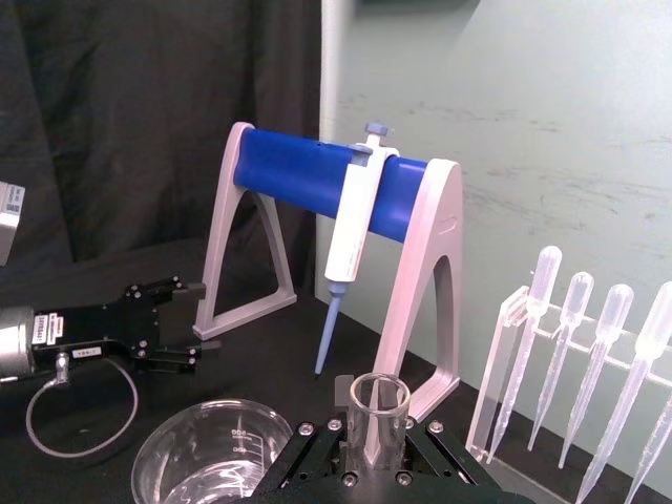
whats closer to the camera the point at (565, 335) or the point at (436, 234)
The point at (565, 335)
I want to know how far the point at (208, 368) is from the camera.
~51.0 centimetres
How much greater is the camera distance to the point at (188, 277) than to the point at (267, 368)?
~20.9 centimetres
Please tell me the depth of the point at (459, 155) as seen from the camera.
~76.0 centimetres
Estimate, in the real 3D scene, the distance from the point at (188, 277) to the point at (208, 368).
~26.1 centimetres
